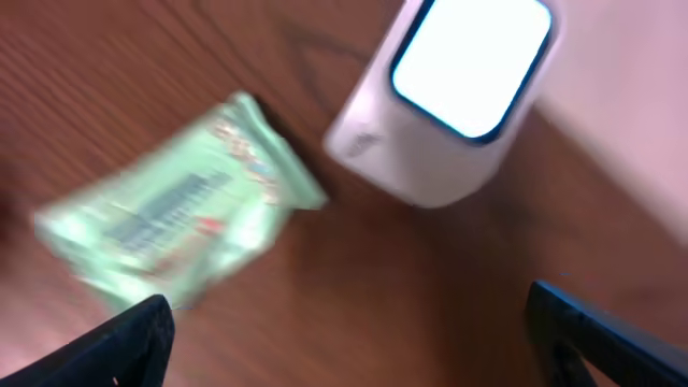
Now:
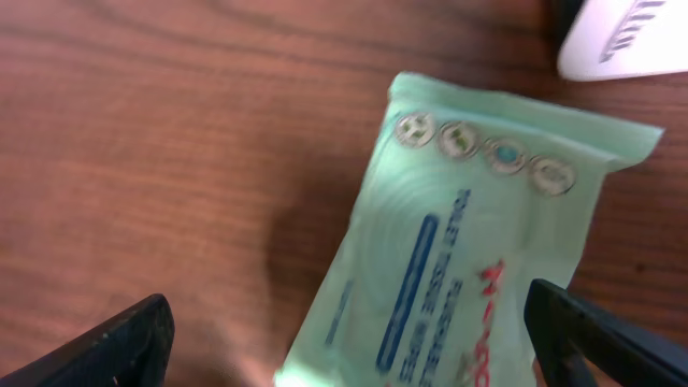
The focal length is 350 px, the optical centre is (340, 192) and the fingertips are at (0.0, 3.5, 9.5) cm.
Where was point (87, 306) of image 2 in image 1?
out of view
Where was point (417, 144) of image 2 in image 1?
[221, 137]
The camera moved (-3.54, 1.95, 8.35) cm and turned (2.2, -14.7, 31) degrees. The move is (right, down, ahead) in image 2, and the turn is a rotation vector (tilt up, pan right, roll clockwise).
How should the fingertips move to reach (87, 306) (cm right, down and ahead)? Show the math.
Same point in image 1: out of view, so can't triangulate
Estimated depth ≈ 14.8 cm
Right of the camera ≈ -10.9 cm
Down from the camera ≈ 4.9 cm
Offset = (right, down, depth) − fingertips = (-10.9, 4.9, 14.8) − (0.0, 3.5, 9.5) = (-10.9, 1.4, 5.3) cm
Between the fingers? no
